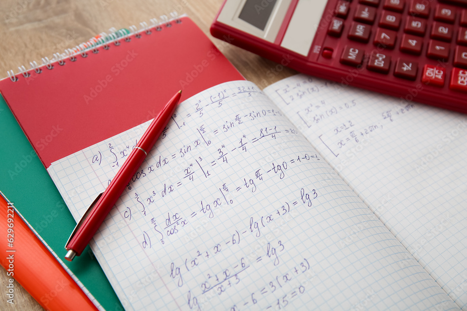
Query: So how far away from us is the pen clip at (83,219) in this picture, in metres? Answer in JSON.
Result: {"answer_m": 0.228}
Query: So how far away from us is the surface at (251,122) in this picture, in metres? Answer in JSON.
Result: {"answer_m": 0.257}
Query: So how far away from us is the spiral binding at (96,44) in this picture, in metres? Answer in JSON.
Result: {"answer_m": 0.293}
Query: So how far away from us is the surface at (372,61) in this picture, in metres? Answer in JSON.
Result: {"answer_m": 0.282}
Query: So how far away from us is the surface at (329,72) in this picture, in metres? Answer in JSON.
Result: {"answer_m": 0.289}
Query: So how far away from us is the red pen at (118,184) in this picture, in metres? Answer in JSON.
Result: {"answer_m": 0.233}
